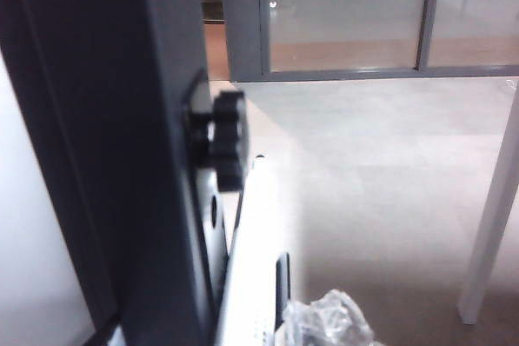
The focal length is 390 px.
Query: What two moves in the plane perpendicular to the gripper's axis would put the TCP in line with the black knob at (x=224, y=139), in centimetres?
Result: right by 0.4cm, up by 4.4cm
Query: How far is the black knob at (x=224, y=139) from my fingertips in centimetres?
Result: 4.5cm
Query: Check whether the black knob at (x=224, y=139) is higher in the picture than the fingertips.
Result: yes
